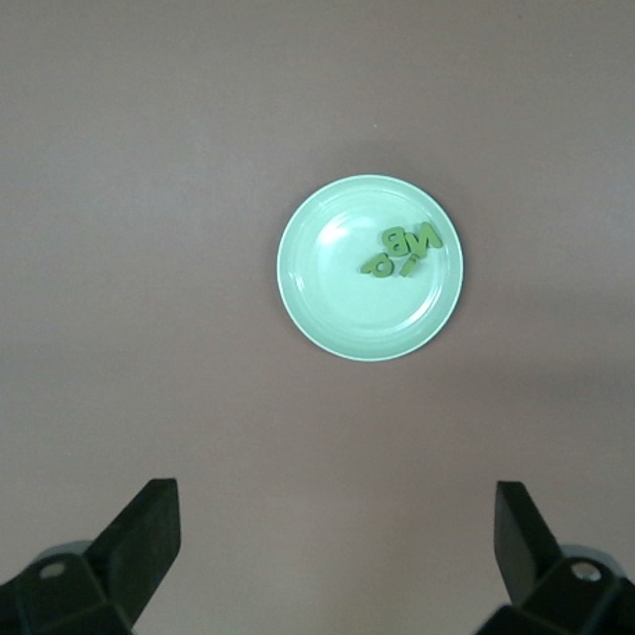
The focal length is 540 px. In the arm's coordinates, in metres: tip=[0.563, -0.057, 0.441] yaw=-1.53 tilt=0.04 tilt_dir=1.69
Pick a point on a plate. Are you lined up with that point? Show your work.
Plate: pixel (358, 315)
Where the gripper would land: (377, 327)
Offset right in the picture ~ -0.021 m
Offset up in the picture ~ 0.014 m
Picture right, in the arm's axes = (cos(yaw), sin(yaw)) = (cos(-1.53), sin(-1.53)) = (0.041, -0.999)
Picture up, in the arm's axes = (-sin(yaw), cos(yaw)) = (0.999, 0.041)
Move = offset right * picture right + offset up * picture up = -0.021 * (0.041, -0.999) + 0.014 * (0.999, 0.041) = (0.013, 0.022) m
Target = tip + move = (0.563, -0.057) + (0.013, 0.022) = (0.576, -0.035) m
Length of the move = sqrt(0.013**2 + 0.022**2) = 0.026 m
Lined up (within 0.02 m)? 0.026 >= 0.02, so no
